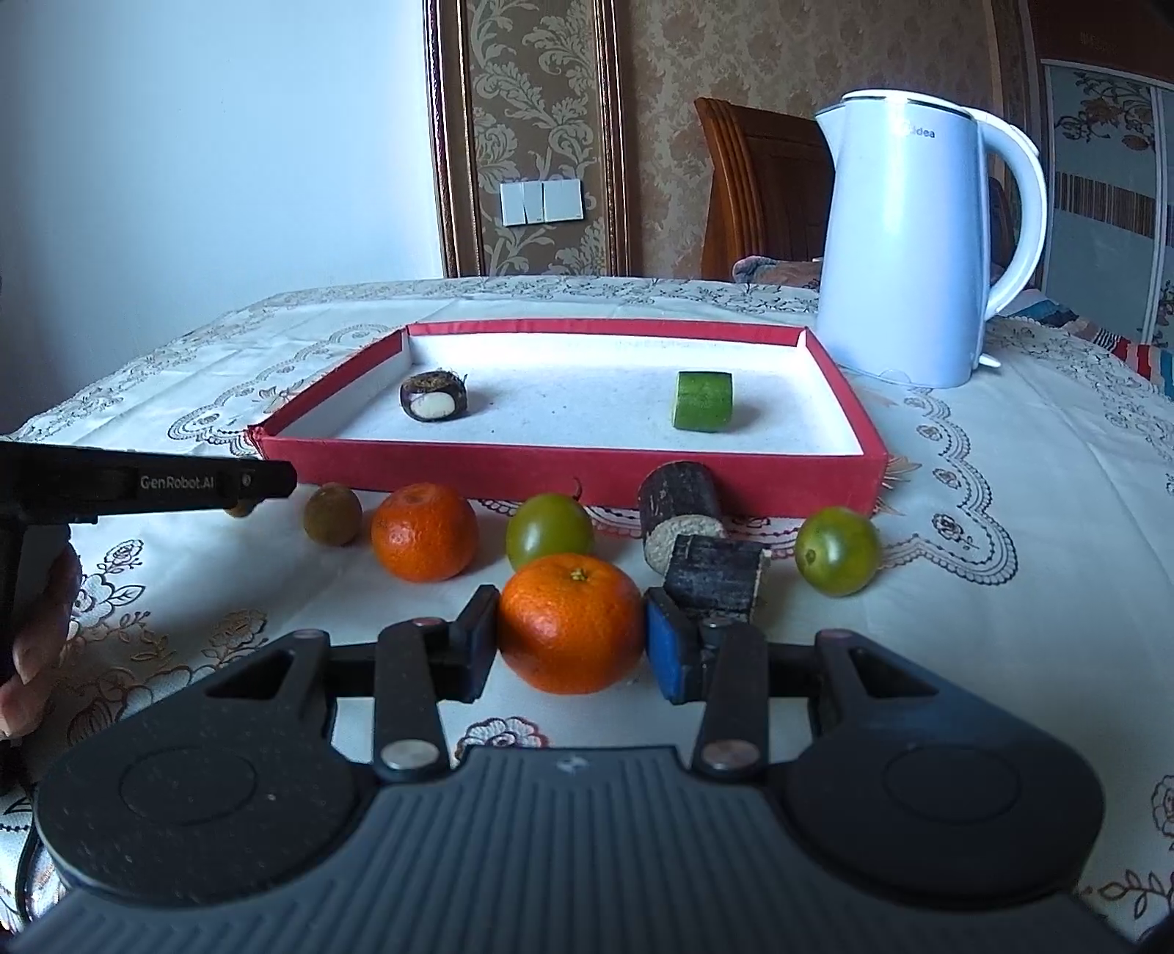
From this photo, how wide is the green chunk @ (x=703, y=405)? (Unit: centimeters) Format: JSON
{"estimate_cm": 3.1}
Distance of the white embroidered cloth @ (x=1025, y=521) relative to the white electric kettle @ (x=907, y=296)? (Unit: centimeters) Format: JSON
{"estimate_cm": 21.2}
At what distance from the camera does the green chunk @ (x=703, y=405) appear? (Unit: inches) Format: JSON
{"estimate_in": 11.2}
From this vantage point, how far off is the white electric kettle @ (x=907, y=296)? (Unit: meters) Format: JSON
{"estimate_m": 0.347}
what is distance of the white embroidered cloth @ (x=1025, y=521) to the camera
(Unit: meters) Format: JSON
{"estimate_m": 0.208}
